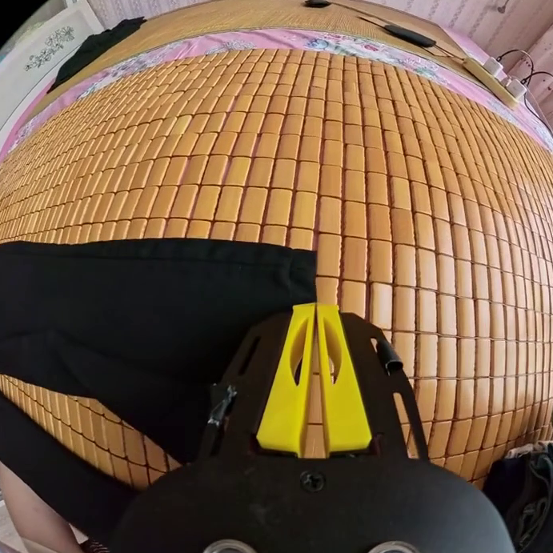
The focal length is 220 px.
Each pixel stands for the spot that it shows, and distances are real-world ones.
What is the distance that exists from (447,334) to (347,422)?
15.2 centimetres

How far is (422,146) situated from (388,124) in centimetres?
4.8

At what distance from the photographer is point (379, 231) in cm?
17.4

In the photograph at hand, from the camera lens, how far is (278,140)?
0.689 ft

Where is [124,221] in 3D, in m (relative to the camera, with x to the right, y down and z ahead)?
(-0.153, -0.058, 0.199)

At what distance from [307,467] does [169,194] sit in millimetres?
231

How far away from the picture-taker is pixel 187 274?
172 mm

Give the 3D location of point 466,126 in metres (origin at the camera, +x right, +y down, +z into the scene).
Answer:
(0.264, -0.237, 0.212)

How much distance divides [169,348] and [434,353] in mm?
211

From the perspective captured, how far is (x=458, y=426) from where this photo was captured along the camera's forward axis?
12.0 centimetres

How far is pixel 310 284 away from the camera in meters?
0.16

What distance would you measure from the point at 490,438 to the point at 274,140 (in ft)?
1.22

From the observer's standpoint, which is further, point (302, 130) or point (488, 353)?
point (302, 130)

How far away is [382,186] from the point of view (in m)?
0.19

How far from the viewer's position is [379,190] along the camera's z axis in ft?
0.61

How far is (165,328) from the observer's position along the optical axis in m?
0.16

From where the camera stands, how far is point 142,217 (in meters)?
0.20

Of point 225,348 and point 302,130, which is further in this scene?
point 302,130

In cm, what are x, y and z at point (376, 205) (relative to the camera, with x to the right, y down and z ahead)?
(8.6, -6.5, 18.1)

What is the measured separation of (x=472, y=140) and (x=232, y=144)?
317mm
